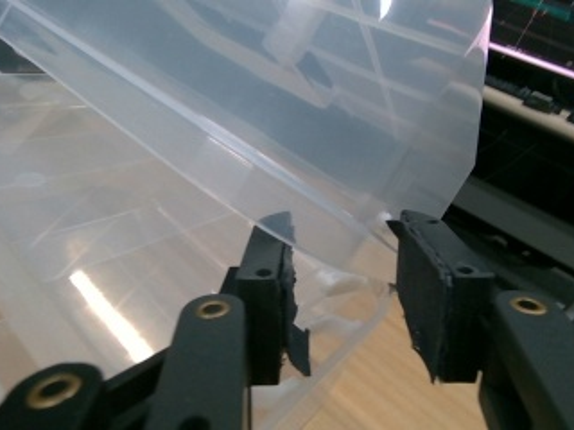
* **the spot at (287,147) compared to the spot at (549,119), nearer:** The spot at (287,147)
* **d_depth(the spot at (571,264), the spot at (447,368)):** 1375 mm
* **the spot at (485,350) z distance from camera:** 73 mm
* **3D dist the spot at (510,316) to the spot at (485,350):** 12 mm
